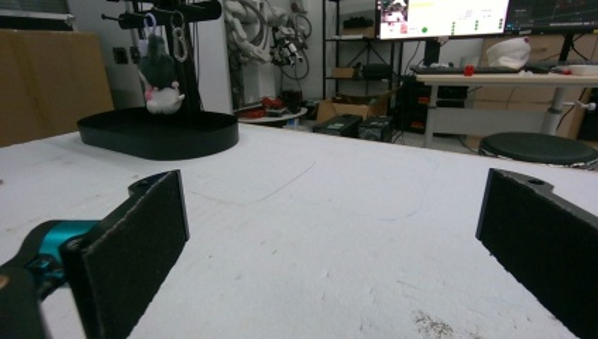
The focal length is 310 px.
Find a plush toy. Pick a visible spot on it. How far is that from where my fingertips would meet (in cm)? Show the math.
Where the fingertips would meet: pixel (323, 186), depth ≈ 11.2 cm
Plush toy: pixel (165, 98), depth ≈ 50.9 cm
Forward = object depth − fingertip depth = 50.9 − 11.2 = 39.7 cm
Right of the fingertips ≈ -23.1 cm
Down from the fingertips ≈ -12.4 cm
Distance = √(forward² + right² + down²) = √(39.7² + (-23.1)² + (-12.4)²) = 47.6 cm
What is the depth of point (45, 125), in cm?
155.1
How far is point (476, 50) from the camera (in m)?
2.490
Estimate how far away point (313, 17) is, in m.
3.208
